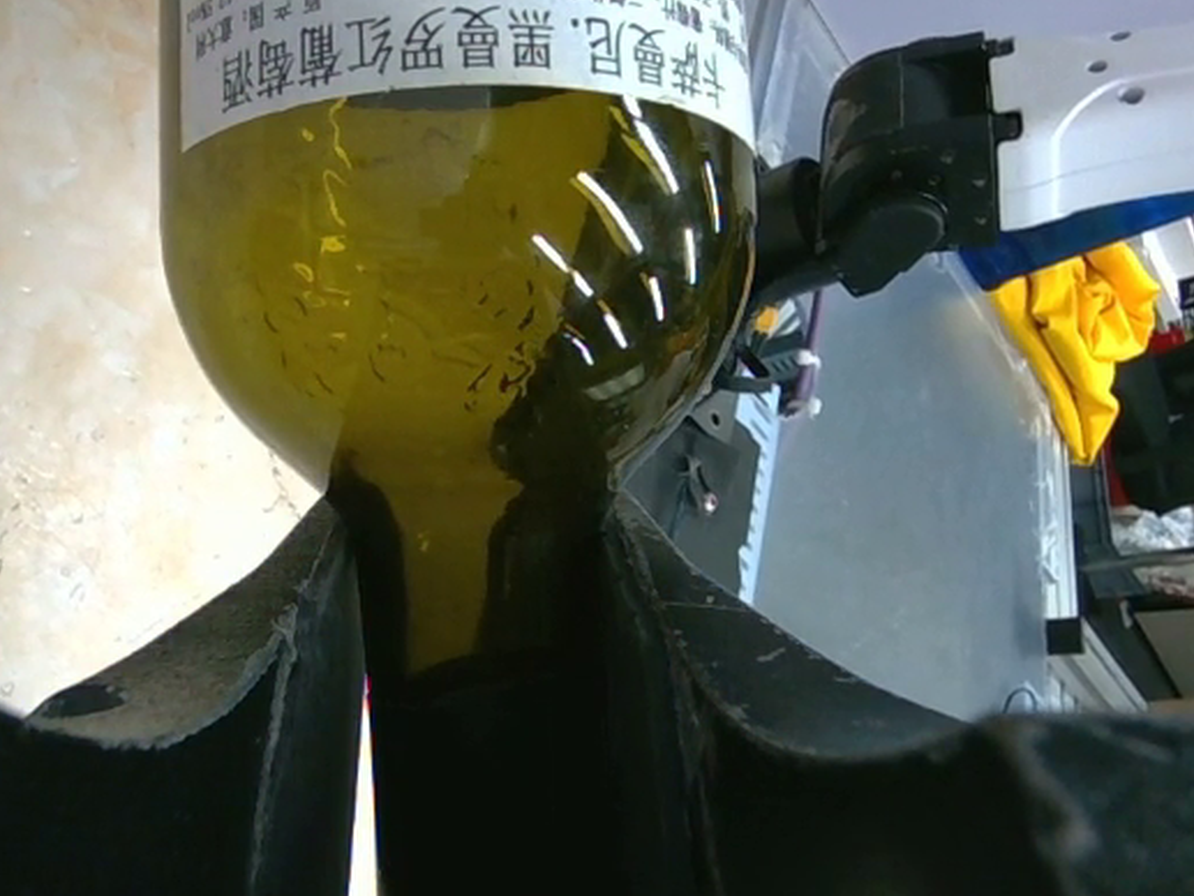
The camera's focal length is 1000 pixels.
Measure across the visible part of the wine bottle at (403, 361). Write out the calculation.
Physical size ≈ 5.8 cm
Opposite edges: (199, 361), (717, 361)
Apparent size = 717 - 199 = 518 px
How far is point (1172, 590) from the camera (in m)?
3.654
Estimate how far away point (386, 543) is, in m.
0.114
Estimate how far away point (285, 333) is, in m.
0.102
